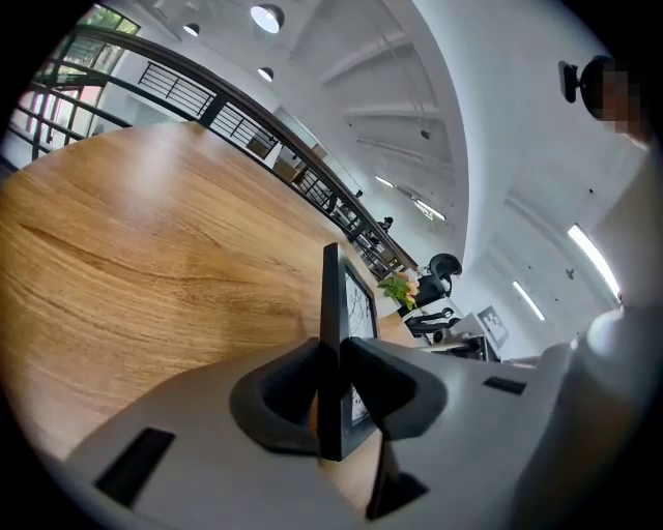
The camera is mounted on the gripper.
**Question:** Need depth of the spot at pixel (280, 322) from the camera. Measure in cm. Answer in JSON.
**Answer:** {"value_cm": 16.9}

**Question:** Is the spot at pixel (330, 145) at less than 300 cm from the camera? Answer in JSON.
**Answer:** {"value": false}

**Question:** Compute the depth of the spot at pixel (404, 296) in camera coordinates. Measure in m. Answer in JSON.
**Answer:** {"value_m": 0.375}

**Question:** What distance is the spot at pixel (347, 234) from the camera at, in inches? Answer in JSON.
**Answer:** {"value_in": 51.7}

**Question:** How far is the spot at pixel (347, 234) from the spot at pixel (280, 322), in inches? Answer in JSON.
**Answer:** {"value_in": 47.3}

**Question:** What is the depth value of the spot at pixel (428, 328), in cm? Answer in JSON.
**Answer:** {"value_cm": 134.9}

